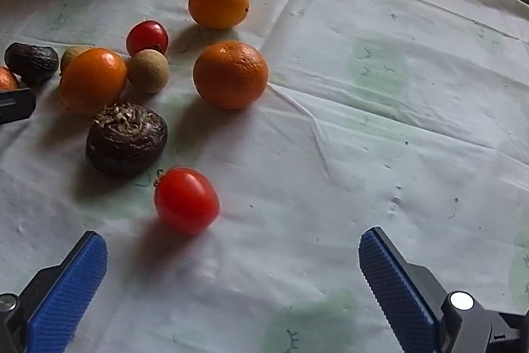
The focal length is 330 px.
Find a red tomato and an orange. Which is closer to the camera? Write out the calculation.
Red tomato: pixel (186, 199), depth ≈ 12.6 cm
Orange: pixel (231, 75), depth ≈ 16.6 cm
Depths: 12.6 < 16.6
Answer: red tomato
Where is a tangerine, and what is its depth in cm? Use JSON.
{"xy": [94, 80], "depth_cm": 16.6}
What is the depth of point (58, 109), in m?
0.190
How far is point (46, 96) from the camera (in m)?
0.198
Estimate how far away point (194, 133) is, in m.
0.175
